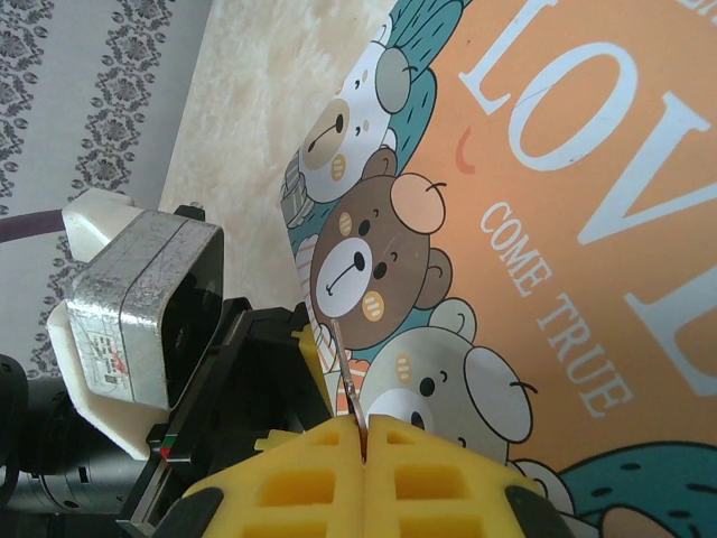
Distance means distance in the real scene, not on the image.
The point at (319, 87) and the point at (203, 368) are 0.23 meters apart.
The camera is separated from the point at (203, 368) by 0.16 meters.
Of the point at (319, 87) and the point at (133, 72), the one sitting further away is the point at (133, 72).
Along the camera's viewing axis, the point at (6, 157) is 0.58 meters out.
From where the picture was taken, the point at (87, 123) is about 0.62 meters away.
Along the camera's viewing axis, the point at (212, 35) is 0.57 meters out.
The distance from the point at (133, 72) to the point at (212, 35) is 0.15 meters.
